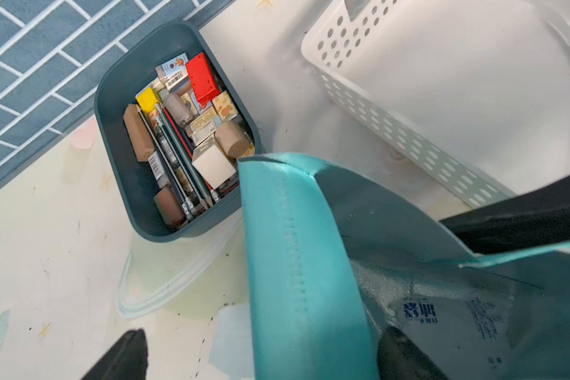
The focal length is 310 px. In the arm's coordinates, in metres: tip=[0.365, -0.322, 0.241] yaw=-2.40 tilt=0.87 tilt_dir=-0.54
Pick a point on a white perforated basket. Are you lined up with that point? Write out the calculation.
White perforated basket: pixel (437, 49)
Where the gripper would land if lowered straight down: (339, 295)
Error right in the picture ≈ 0.126 m
Error up in the picture ≈ 0.229 m
Picture right, in the arm's axes = (cos(yaw), sin(yaw)) = (cos(-2.40), sin(-2.40)) = (-0.737, -0.675)
Picture up, in the arm's axes = (-sin(yaw), cos(yaw)) = (0.675, -0.737)
Move = error right * picture right + error up * picture up = 0.126 * (-0.737, -0.675) + 0.229 * (0.675, -0.737) = (0.062, -0.254) m
New position = tip + move = (0.365, -0.322) + (0.062, -0.254) = (0.427, -0.576) m
Distance to move = sqrt(0.062^2 + (-0.254)^2) = 0.261 m
Lined up (within 0.02 m)? 0.261 >= 0.02, so no
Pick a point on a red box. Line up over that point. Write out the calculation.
Red box: pixel (201, 74)
Where the gripper would land if lowered straight down: (339, 295)
Error right in the picture ≈ -0.147 m
Error up in the picture ≈ 0.243 m
Picture right, in the arm's axes = (cos(yaw), sin(yaw)) = (cos(-2.40), sin(-2.40)) = (-0.737, -0.675)
Picture up, in the arm's axes = (-sin(yaw), cos(yaw)) = (0.675, -0.737)
Move = error right * picture right + error up * picture up = -0.147 * (-0.737, -0.675) + 0.243 * (0.675, -0.737) = (0.272, -0.080) m
New position = tip + move = (0.365, -0.322) + (0.272, -0.080) = (0.637, -0.402) m
Distance to move = sqrt(0.272^2 + (-0.080)^2) = 0.284 m
Lined up before moving (within 0.02 m)? 0.284 >= 0.02, so no
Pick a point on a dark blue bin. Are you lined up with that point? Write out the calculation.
Dark blue bin: pixel (176, 37)
Where the gripper would land if lowered straight down: (339, 295)
Error right in the picture ≈ -0.180 m
Error up in the picture ≈ 0.296 m
Picture right, in the arm's axes = (cos(yaw), sin(yaw)) = (cos(-2.40), sin(-2.40)) = (-0.737, -0.675)
Picture up, in the arm's axes = (-sin(yaw), cos(yaw)) = (0.675, -0.737)
Move = error right * picture right + error up * picture up = -0.180 * (-0.737, -0.675) + 0.296 * (0.675, -0.737) = (0.332, -0.097) m
New position = tip + move = (0.365, -0.322) + (0.332, -0.097) = (0.697, -0.419) m
Distance to move = sqrt(0.332^2 + (-0.097)^2) = 0.346 m
Lined up (within 0.02 m)? 0.346 >= 0.02, so no
